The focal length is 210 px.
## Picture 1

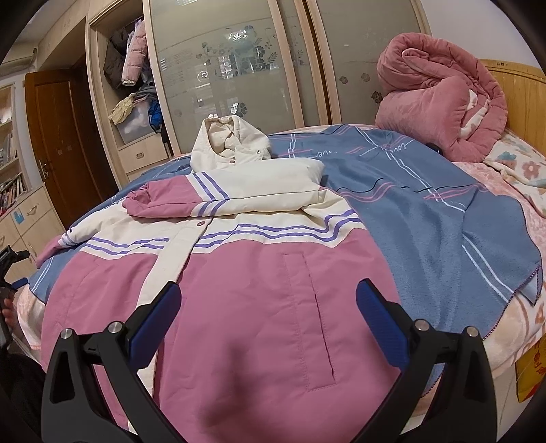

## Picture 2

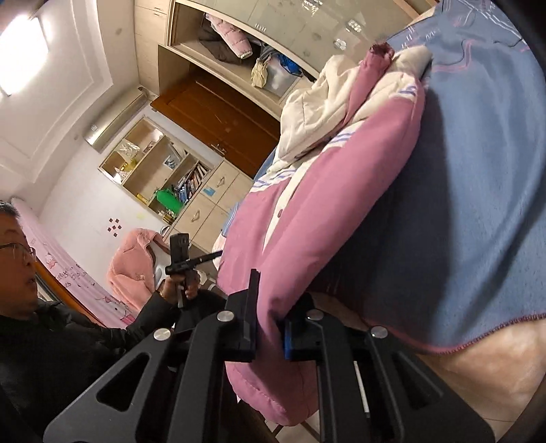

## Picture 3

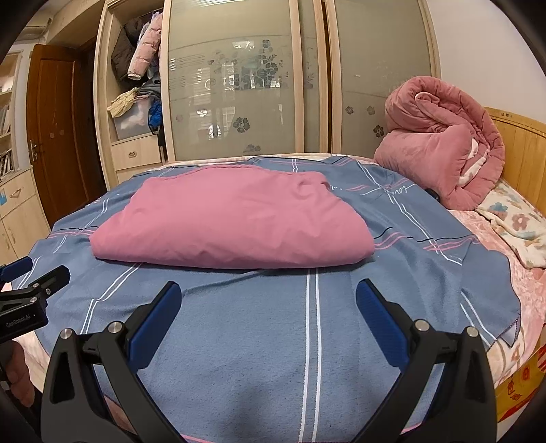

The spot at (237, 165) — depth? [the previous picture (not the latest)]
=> Somewhere near 228.4 cm.
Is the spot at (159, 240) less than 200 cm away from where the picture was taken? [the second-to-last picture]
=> Yep
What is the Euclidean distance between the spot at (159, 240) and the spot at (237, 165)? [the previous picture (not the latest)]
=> Looks like 127.5 cm.
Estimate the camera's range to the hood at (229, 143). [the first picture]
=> Close to 65.0 cm.
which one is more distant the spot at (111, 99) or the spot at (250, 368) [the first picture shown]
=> I think the spot at (111, 99).
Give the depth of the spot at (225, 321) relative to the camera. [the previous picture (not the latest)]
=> Roughly 7.7 cm from the viewpoint.
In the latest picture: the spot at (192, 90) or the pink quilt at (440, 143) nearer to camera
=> the pink quilt at (440, 143)
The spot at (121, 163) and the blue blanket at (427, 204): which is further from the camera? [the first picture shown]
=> the spot at (121, 163)
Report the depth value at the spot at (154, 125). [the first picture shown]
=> Its depth is about 112.5 cm.
